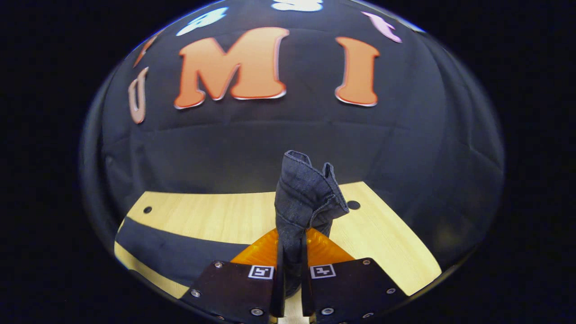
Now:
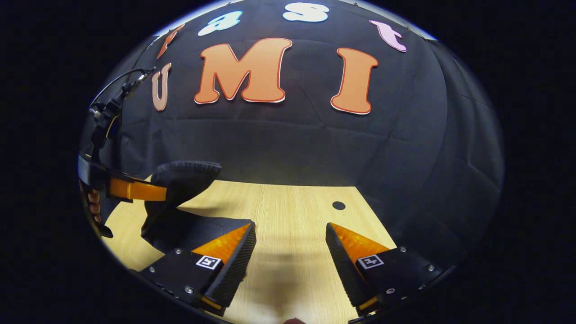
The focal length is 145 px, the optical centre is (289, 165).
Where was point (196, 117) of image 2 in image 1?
[180, 125]
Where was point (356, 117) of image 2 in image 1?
[362, 109]
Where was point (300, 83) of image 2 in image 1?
[301, 74]
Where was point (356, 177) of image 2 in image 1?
[365, 171]
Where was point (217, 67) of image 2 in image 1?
[200, 64]
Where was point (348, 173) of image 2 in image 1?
[358, 169]
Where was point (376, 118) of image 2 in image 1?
[381, 109]
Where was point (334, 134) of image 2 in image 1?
[341, 130]
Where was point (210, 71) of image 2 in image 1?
[191, 69]
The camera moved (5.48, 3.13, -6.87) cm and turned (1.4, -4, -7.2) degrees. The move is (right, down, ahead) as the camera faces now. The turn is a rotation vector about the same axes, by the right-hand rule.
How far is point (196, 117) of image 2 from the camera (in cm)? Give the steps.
Match in image 1: (180, 125)
Lens distortion: too large to triangulate
Depth by eye: about 47.4 cm
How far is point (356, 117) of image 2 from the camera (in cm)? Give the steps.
Match in image 1: (362, 109)
Lens distortion: too large to triangulate
Depth by eye: about 46.9 cm
